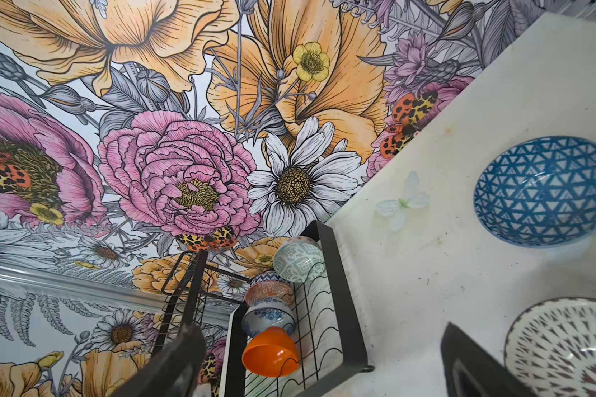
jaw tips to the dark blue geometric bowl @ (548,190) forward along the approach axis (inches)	7.7
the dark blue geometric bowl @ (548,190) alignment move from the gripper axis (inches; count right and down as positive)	+10.4, +1.2
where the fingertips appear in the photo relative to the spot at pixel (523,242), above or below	below
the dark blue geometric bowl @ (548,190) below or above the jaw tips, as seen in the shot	above
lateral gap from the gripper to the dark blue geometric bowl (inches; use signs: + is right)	+10.4
